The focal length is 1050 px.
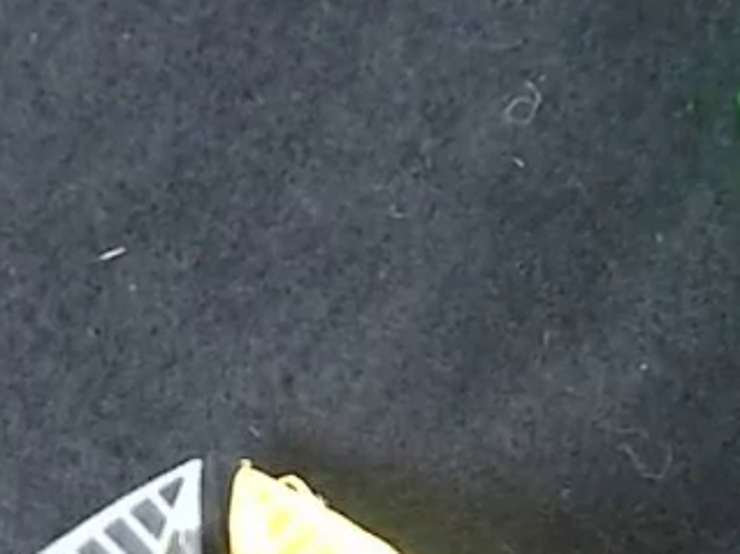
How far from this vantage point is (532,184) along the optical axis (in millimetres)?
133

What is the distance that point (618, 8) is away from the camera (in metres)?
0.14

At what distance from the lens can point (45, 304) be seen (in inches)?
5.07

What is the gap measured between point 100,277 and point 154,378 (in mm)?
14

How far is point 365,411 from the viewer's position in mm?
130

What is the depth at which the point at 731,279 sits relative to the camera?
134mm

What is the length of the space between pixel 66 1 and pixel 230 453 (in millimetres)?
60

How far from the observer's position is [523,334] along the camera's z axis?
0.432 ft

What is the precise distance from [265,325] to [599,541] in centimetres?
4.9

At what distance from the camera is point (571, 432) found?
0.431ft

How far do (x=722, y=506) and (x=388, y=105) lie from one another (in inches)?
2.51

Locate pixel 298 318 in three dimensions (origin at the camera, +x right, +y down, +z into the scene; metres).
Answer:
(-0.009, 0.005, 0.130)

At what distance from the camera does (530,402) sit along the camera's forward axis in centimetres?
13.1

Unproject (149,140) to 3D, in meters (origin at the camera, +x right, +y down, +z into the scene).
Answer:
(-0.027, -0.017, 0.131)

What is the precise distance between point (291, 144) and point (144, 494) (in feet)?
0.15

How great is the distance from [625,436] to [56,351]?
2.79 inches

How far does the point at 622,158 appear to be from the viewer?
0.438ft

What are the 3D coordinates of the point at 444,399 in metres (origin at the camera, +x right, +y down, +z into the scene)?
(0.009, 0.015, 0.131)
